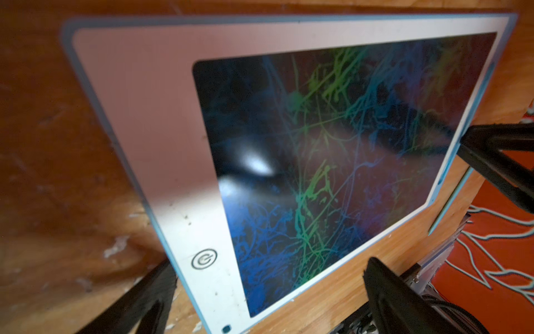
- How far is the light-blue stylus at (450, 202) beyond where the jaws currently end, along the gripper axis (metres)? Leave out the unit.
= 0.171
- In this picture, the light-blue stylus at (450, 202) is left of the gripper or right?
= right
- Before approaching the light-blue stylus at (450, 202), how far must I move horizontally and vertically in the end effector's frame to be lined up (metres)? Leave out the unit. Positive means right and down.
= [0.284, 0.095]
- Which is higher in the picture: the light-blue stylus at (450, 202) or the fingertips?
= the light-blue stylus at (450, 202)
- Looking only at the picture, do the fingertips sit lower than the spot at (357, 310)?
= no
